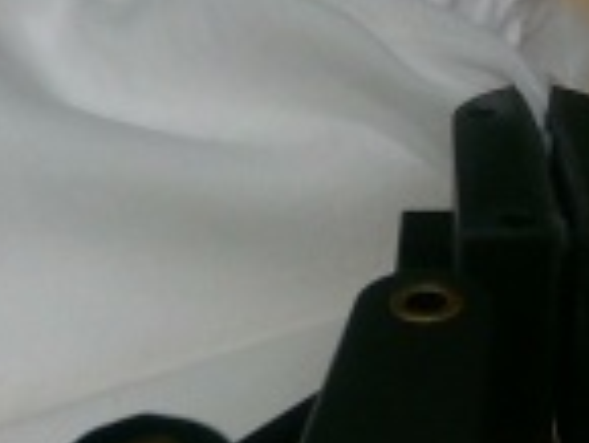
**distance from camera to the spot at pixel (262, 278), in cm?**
18.1

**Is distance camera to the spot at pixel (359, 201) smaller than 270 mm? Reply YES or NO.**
YES

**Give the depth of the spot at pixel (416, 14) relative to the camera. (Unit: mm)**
189

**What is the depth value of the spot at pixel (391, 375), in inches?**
2.6

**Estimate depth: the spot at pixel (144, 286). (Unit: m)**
0.184

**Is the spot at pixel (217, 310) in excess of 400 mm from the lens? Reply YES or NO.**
NO

